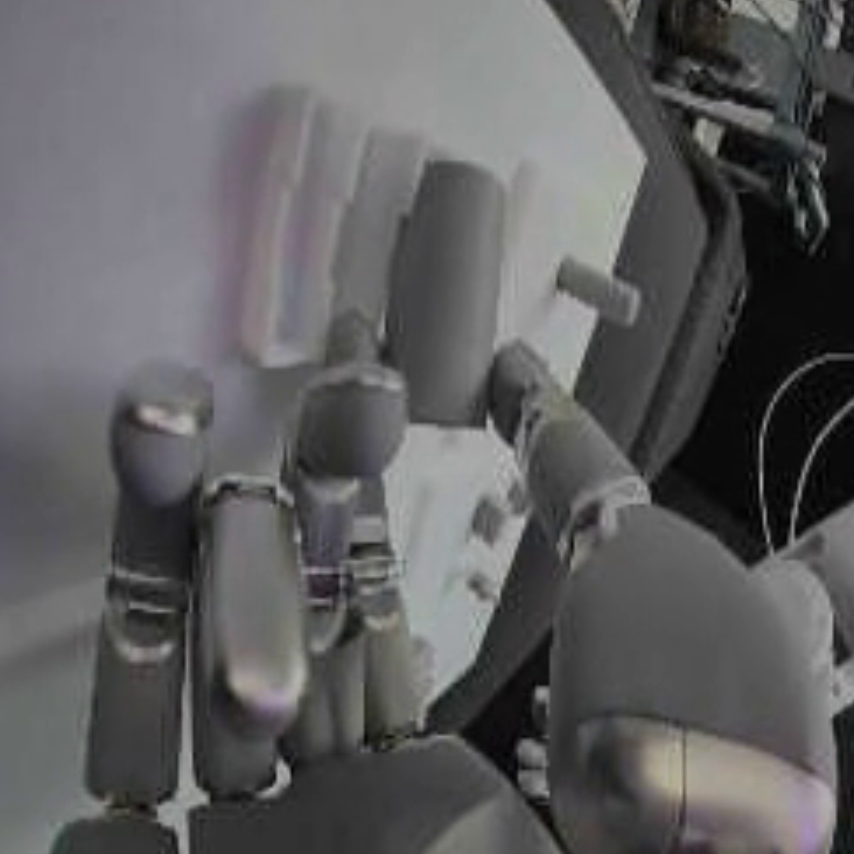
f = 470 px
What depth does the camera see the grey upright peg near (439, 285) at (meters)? 0.124 meters
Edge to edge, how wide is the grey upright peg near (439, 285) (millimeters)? 31 millimeters
